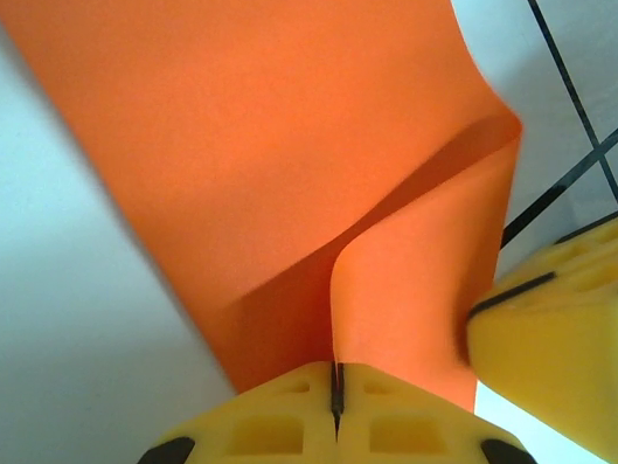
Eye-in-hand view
[INFO] the spot at x=574, y=69 vs the spot at x=581, y=248 depth delta: 3.4 cm
[INFO] the spot at x=75, y=282 distance to camera: 8.0 cm
[INFO] the spot at x=472, y=283/the spot at x=256, y=434 farther from lens: the spot at x=472, y=283
[INFO] estimated depth of the spot at x=148, y=358: 8.4 cm
